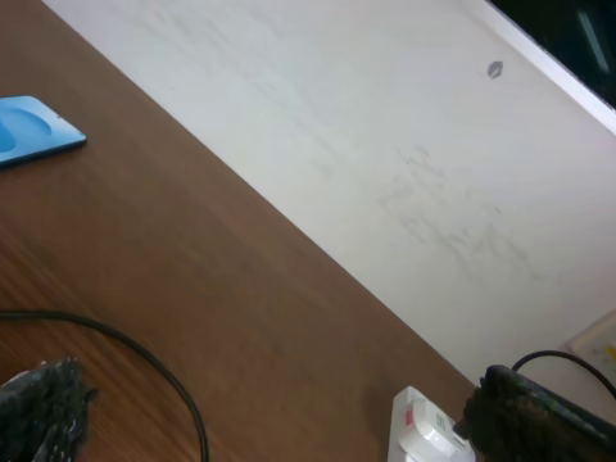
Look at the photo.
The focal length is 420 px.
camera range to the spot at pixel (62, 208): 33.9 centimeters
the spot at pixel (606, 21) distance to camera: 50.4 centimeters
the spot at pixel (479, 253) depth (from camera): 60.6 centimeters
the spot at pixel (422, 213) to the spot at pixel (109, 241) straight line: 42.3 centimeters
